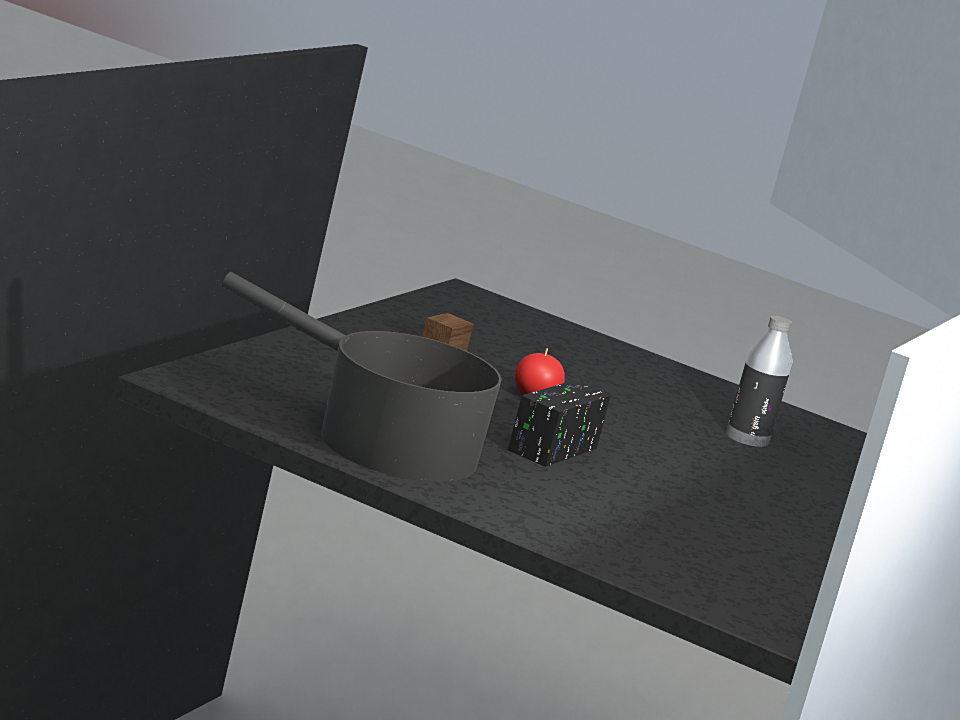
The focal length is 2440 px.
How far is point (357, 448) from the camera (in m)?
2.875
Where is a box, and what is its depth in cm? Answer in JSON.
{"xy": [558, 422], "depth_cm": 301.1}
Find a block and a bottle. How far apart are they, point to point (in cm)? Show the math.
Block: pixel (448, 330), depth ≈ 334.2 cm
Bottle: pixel (762, 386), depth ≈ 328.1 cm
Gap in the image plane ≈ 43.0 cm
Depth gap = 334.2 − 328.1 = 6.1 cm
Distance = √(gap in the image plane² + depth gap²) = √(43.0² + 6.1²) = 43.4 cm
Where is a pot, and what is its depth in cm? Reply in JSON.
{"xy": [392, 409], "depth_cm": 284.6}
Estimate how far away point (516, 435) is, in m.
3.041
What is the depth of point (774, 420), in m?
3.310
